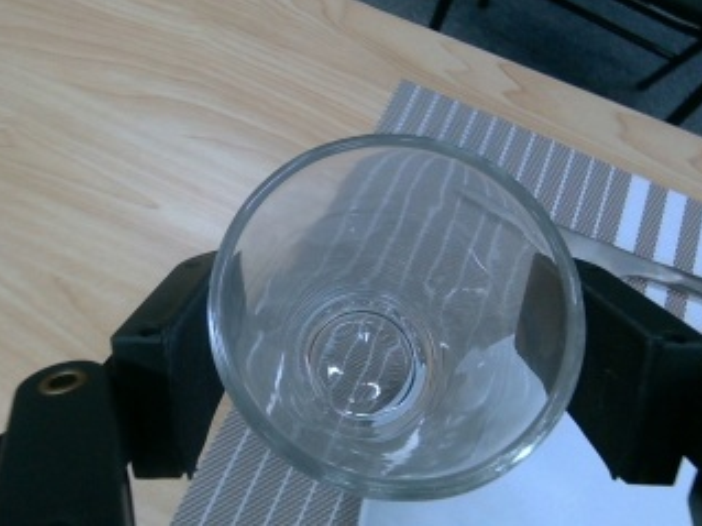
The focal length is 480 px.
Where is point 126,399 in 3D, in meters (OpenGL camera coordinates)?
(-0.034, -0.020, -0.070)

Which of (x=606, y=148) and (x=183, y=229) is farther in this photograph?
(x=606, y=148)

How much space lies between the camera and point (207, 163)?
0.883 feet

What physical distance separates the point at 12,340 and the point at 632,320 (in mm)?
259

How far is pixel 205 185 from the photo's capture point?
0.867ft

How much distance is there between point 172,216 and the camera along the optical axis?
256 mm

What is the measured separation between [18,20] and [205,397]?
330 mm

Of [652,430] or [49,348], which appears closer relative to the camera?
[652,430]

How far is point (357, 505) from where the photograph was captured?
21.7cm

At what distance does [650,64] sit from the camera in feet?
3.60

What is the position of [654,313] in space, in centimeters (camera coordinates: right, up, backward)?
(4.9, -0.8, -7.8)

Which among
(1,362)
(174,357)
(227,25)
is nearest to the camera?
(174,357)

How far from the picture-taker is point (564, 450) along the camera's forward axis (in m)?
0.23

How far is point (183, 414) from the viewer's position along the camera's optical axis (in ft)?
0.24

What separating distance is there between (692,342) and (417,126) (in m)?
0.24

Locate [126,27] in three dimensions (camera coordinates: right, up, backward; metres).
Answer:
(-0.143, 0.150, -0.298)

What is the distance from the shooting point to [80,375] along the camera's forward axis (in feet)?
0.22

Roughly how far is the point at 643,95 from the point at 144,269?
3.859ft

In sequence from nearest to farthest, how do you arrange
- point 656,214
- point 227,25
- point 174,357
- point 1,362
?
point 174,357 < point 1,362 < point 656,214 < point 227,25

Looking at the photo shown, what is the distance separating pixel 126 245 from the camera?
24.8 centimetres

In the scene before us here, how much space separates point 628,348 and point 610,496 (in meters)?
0.19

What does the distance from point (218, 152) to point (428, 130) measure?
124 mm
